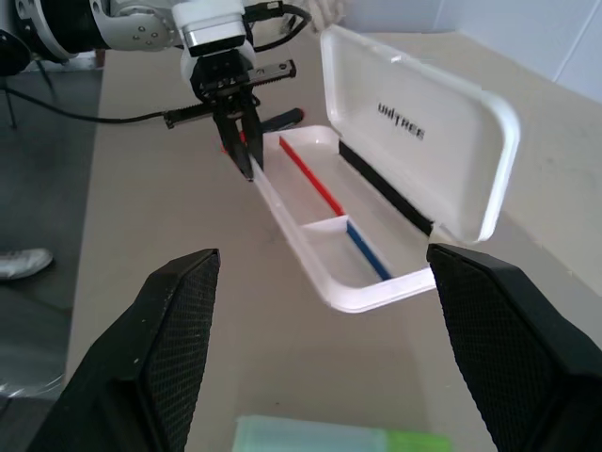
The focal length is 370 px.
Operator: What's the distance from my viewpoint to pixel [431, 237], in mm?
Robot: 254mm
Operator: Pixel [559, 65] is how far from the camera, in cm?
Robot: 67.5cm
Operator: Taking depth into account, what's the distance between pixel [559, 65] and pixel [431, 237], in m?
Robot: 0.649m
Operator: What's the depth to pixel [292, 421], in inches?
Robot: 7.0in
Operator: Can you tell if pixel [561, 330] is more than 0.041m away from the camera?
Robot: Yes
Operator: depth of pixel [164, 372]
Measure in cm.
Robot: 6.3cm
